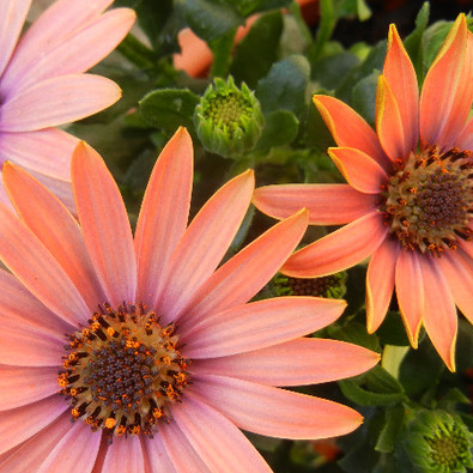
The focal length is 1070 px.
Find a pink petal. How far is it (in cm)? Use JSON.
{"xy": [292, 362], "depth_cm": 13.9}
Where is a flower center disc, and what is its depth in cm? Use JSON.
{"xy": [123, 370], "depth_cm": 15.7}
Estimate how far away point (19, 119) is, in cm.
15.9
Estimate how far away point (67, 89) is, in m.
0.150
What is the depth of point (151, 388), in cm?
15.5
